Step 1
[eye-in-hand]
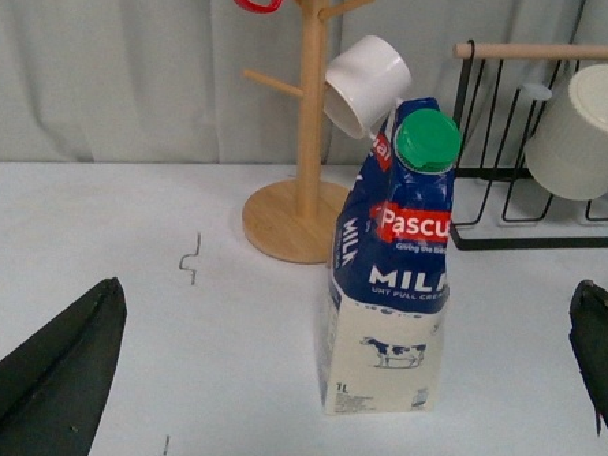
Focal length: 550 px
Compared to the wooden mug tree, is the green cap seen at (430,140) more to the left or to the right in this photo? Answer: right
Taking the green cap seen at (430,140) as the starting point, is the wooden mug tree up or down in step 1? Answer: down
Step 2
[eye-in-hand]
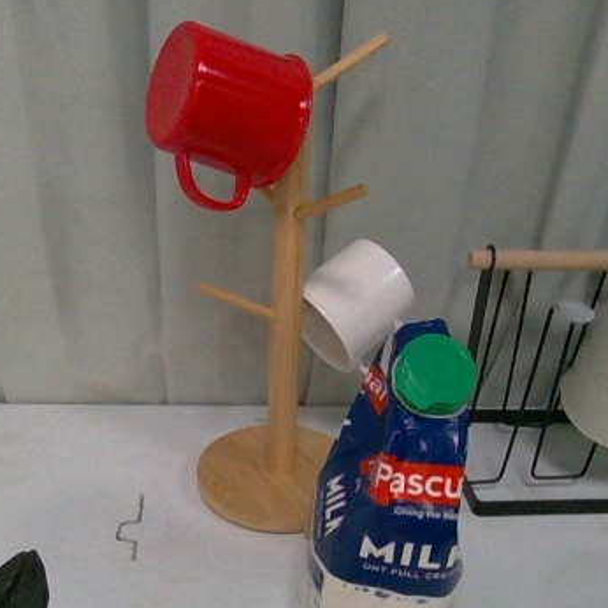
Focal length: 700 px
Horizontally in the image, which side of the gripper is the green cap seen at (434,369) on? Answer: right
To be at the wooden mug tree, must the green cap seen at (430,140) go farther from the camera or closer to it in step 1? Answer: farther
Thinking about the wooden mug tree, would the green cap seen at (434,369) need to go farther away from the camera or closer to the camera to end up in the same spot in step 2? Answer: farther
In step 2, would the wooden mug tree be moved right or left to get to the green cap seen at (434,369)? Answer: right
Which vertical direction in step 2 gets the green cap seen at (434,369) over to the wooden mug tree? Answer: down
